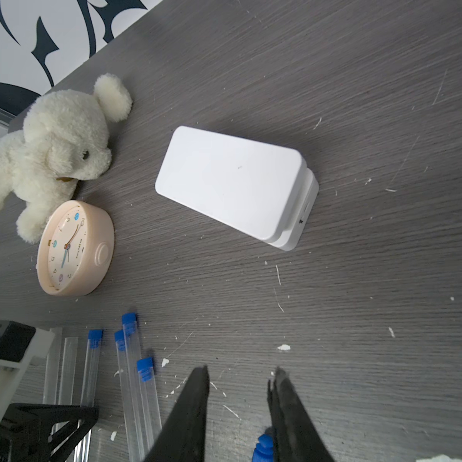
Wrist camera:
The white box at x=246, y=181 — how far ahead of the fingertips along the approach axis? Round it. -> The approach depth from the fingertips to the white box at x=246, y=181 is about 0.13 m.
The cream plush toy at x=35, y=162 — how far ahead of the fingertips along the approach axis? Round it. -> The approach depth from the fingertips to the cream plush toy at x=35, y=162 is about 0.25 m.
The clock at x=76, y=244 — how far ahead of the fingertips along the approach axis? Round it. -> The approach depth from the fingertips to the clock at x=76, y=244 is about 0.24 m.
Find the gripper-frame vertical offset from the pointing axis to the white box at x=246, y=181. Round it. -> The up/down move of the end effector in its own frame that lines it up with the white box at x=246, y=181 is 0.03 m up.
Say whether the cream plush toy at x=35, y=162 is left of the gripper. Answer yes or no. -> Yes
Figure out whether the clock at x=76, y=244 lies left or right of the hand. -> The clock at x=76, y=244 lies to the gripper's left.
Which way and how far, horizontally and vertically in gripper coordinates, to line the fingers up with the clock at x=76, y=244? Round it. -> The alignment correction needed for the clock at x=76, y=244 in the gripper frame is 0.23 m left and 0.08 m down.
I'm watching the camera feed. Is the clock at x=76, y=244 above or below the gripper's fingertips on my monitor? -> In the 2D image, the clock at x=76, y=244 is above the gripper's fingertips.
